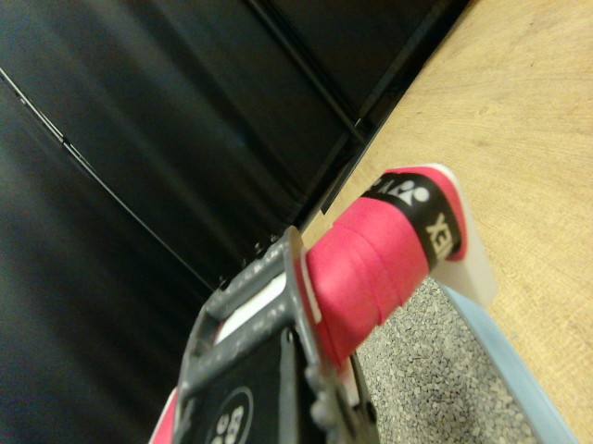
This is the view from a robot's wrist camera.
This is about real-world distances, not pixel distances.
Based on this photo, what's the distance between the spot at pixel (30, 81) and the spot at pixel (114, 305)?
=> Roughly 527 mm.
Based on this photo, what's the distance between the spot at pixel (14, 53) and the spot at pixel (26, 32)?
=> Roughly 51 mm.
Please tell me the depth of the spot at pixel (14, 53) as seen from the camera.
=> Somewhere near 579 mm.
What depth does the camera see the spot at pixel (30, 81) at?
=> Close to 588 mm.
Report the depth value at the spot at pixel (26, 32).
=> 575 mm or so.
